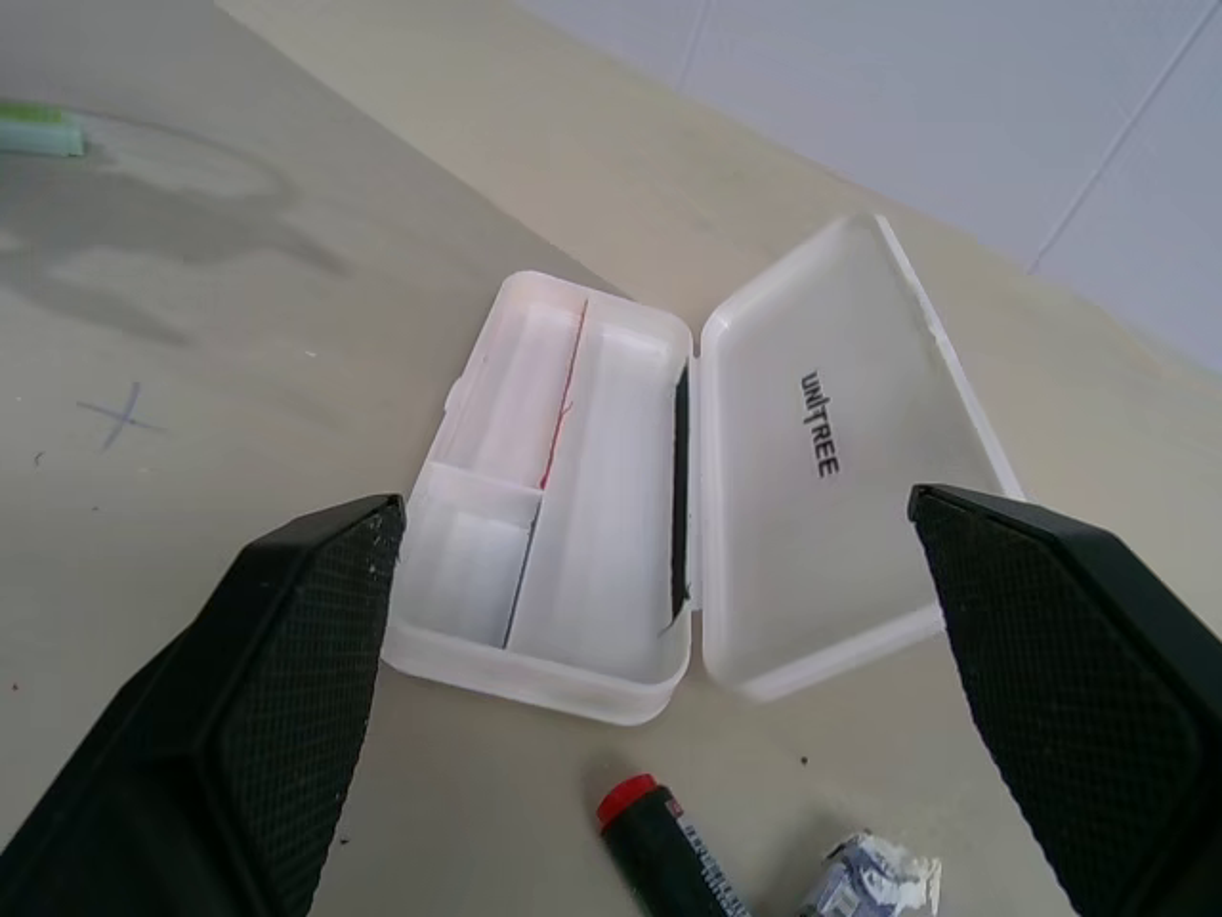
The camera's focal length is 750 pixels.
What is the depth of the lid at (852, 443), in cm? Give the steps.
True span ≈ 9.5 cm
Opposite edges: (701, 516), (969, 387)
Apparent span = √((969 - 701)² + (516 - 387)²) = 297 px
Distance from the camera = focal length × true span / apparent span = 750 × 9.5 / 297 = 24.0 cm
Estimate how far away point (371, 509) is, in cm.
9.3
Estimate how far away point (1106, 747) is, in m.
0.064
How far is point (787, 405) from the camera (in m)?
0.259
